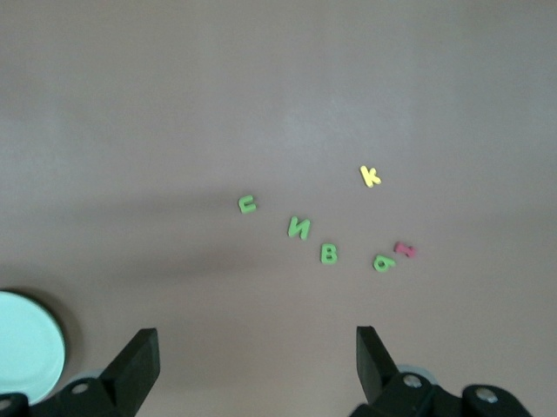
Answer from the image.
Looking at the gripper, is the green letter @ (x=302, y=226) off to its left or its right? Right.
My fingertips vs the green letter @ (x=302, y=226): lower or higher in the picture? Lower.
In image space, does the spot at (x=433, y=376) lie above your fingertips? No.
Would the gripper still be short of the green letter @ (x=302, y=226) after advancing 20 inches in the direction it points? No.
